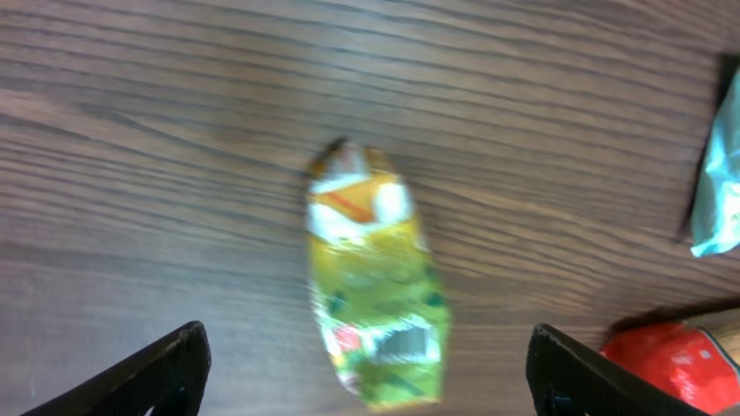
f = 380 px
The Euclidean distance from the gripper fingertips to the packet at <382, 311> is 3.1 in.
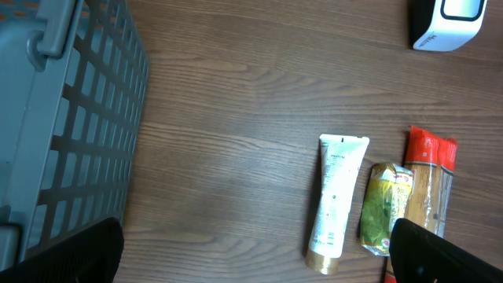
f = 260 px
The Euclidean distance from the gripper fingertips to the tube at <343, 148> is 13.1 in.
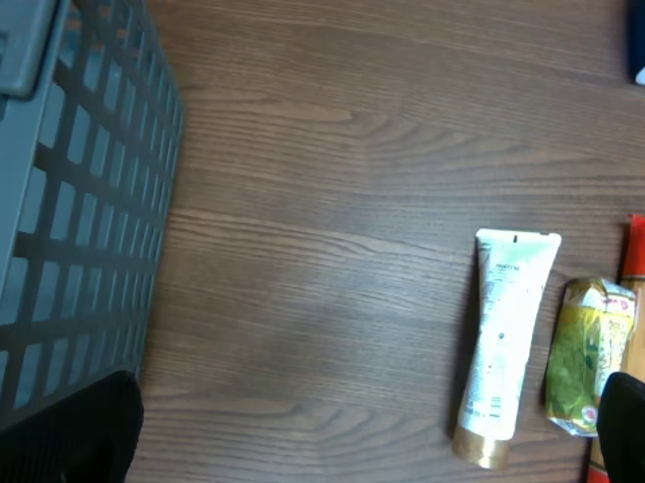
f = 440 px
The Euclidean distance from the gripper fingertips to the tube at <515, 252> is 13.1 in.
